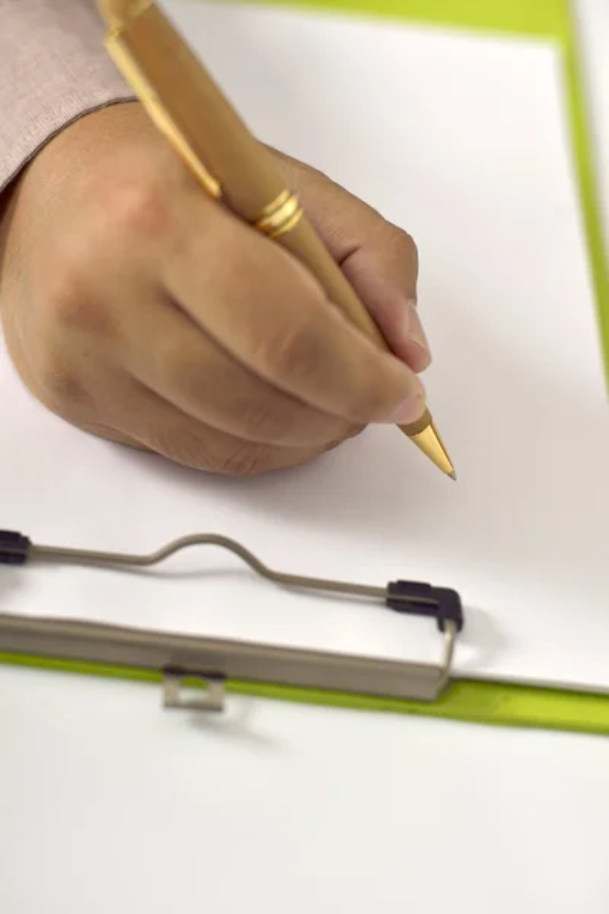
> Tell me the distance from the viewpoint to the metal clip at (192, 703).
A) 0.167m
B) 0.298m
B)
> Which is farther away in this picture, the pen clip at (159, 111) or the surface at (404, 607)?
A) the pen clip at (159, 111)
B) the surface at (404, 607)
B)
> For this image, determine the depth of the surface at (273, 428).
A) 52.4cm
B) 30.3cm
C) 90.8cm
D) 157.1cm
B)
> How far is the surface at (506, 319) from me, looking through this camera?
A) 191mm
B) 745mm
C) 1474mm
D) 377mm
D)
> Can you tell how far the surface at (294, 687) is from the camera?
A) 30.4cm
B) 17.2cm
A)
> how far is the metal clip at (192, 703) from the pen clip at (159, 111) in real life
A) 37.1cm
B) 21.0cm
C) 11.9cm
C)
